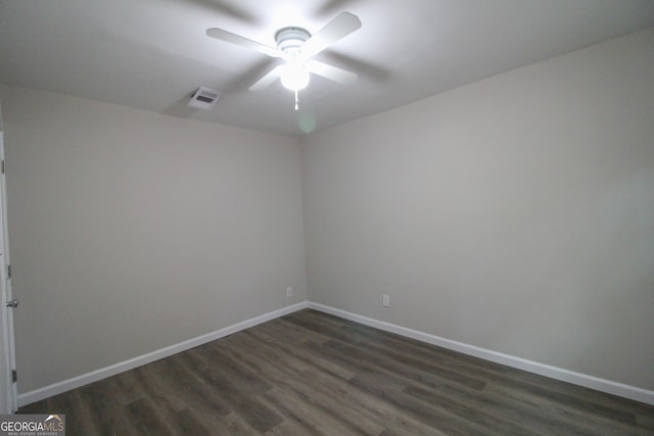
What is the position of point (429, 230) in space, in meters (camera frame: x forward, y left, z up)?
(2.90, -1.05, -0.13)

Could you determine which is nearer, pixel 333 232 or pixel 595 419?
pixel 595 419

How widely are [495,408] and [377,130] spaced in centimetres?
274

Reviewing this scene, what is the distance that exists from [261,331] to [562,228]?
3182 millimetres

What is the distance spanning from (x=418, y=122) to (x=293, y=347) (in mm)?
2694

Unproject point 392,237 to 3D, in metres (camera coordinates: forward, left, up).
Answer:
(3.20, -0.75, -0.22)

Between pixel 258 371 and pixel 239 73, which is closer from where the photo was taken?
pixel 239 73

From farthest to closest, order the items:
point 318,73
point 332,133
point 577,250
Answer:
point 332,133, point 577,250, point 318,73

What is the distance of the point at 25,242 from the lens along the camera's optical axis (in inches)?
87.1

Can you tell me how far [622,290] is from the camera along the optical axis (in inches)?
77.7

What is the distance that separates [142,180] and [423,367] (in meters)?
3.19

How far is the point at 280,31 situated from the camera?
5.53 ft

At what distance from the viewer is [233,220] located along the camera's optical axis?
3469mm

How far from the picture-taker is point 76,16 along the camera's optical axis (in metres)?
1.48

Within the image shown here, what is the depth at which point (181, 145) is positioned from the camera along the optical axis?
10.0ft

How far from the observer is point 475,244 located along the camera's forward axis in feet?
8.56

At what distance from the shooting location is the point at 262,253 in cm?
375

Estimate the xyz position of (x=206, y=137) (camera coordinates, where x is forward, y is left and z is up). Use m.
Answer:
(3.24, 1.38, 0.93)

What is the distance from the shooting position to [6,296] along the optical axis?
6.57 feet

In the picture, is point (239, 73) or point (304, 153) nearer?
point (239, 73)

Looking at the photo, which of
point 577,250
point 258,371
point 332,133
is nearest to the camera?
point 577,250

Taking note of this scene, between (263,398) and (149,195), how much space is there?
2.16m

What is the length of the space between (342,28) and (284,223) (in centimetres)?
294
